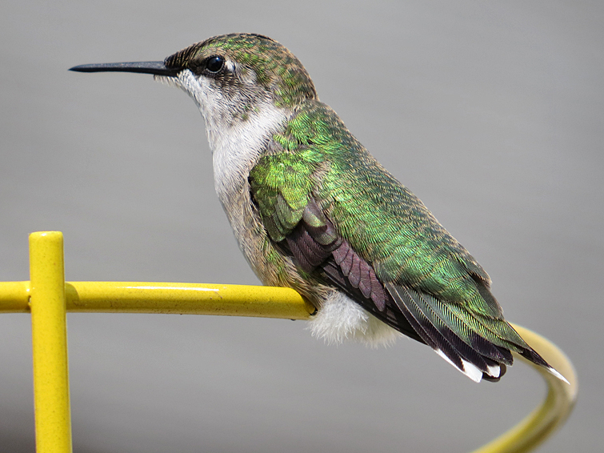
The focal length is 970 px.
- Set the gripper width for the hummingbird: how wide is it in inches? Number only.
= 0.9
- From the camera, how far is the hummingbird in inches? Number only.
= 5.4
